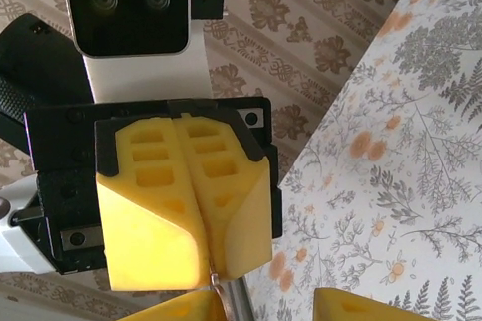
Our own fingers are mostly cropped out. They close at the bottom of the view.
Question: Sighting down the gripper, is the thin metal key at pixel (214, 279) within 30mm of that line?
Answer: Yes

